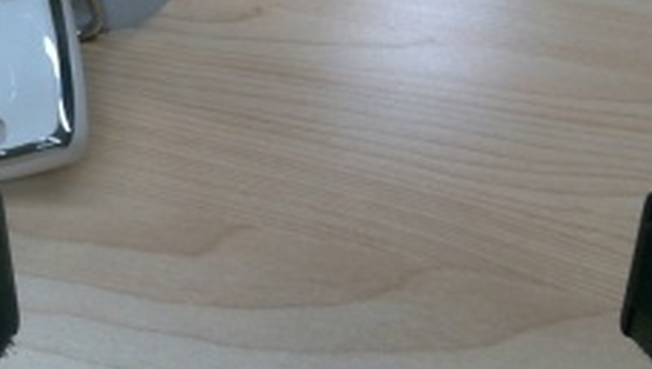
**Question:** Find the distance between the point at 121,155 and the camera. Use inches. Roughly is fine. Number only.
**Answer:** 7

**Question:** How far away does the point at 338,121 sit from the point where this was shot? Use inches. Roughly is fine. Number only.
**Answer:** 8

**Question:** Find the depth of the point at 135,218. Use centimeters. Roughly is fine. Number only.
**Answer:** 17

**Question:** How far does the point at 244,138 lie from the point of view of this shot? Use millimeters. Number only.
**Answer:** 196

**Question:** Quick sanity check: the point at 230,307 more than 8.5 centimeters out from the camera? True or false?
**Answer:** true

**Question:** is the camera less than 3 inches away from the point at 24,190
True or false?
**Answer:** false

